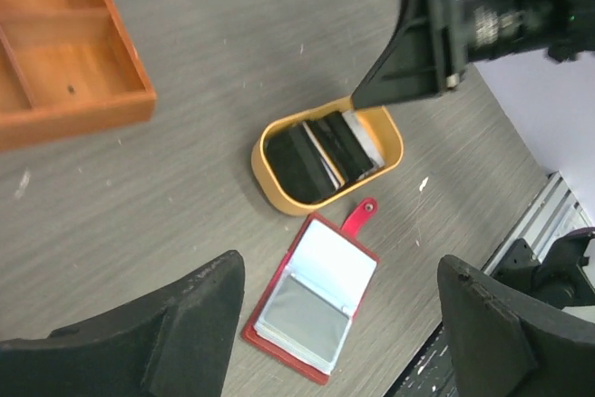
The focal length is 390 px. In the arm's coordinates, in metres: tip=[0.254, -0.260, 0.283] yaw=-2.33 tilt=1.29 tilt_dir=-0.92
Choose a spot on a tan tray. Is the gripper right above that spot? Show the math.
Tan tray: at (55, 83)
Going straight down, the gripper lands at: (203, 321)
Gap right in the picture ~ -0.155 m
Gap up in the picture ~ 0.196 m
Picture right, in the arm's axes = (cos(yaw), sin(yaw)) = (cos(-2.33), sin(-2.33)) = (-0.688, -0.725)
Picture up, in the arm's axes = (-sin(yaw), cos(yaw)) = (0.725, -0.688)
Move = gap right * picture right + gap up * picture up = -0.155 * (-0.688, -0.725) + 0.196 * (0.725, -0.688) = (0.249, -0.022) m
Goal = tip + move = (0.254, -0.260) + (0.249, -0.022) = (0.503, -0.282) m
Length of the move = sqrt(0.249**2 + (-0.022)**2) = 0.250 m
Lined up (within 0.02 m)? 0.250 >= 0.02, so no
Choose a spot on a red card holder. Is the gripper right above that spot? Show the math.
Red card holder: at (365, 210)
Going straight down, the gripper lands at: (203, 321)
Gap right in the picture ~ 0.166 m
Gap up in the picture ~ 0.133 m
Picture right, in the arm's axes = (cos(yaw), sin(yaw)) = (cos(-2.33), sin(-2.33)) = (-0.688, -0.725)
Picture up, in the arm's axes = (-sin(yaw), cos(yaw)) = (0.725, -0.688)
Move = gap right * picture right + gap up * picture up = 0.166 * (-0.688, -0.725) + 0.133 * (0.725, -0.688) = (-0.018, -0.212) m
Goal = tip + move = (0.254, -0.260) + (-0.018, -0.212) = (0.236, -0.472) m
Length of the move = sqrt((-0.018)**2 + (-0.212)**2) = 0.213 m
Lined up (within 0.02 m)? 0.213 >= 0.02, so no
